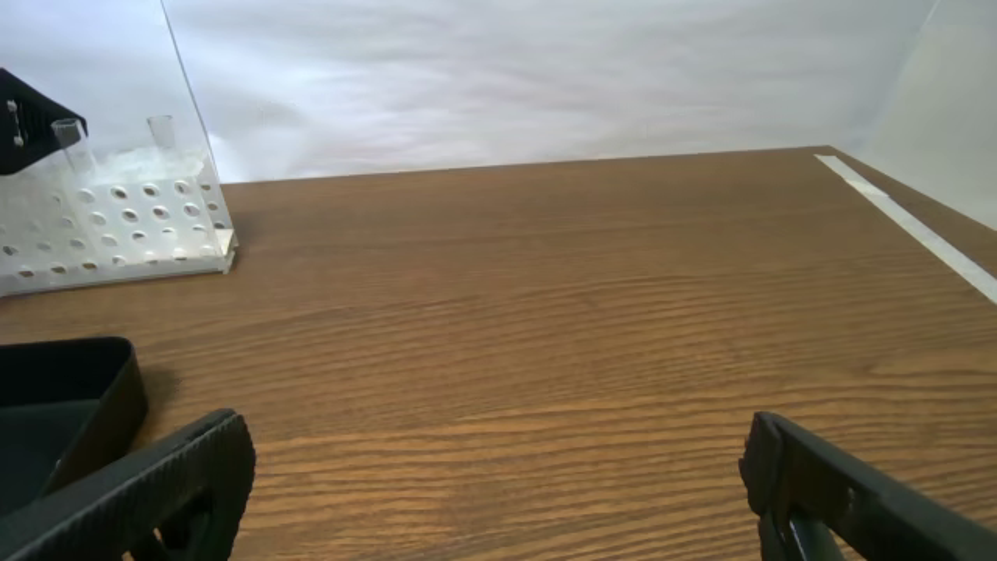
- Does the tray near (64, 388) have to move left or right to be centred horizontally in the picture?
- Right.
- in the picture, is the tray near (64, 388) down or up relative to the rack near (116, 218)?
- Down.
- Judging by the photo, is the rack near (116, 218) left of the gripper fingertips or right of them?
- Left.
